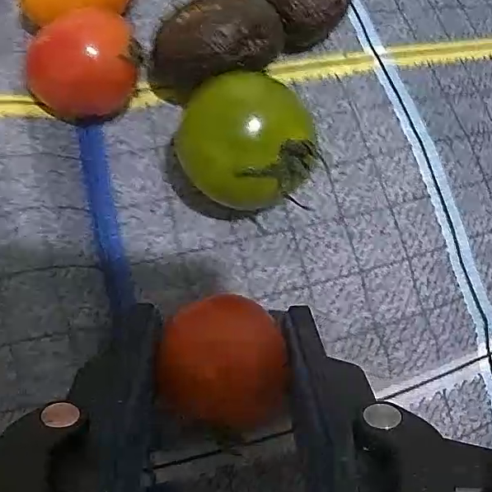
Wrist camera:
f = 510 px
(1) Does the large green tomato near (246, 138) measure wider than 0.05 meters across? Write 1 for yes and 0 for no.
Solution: 0
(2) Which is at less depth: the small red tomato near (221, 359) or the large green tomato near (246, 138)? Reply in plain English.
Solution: That's the small red tomato.
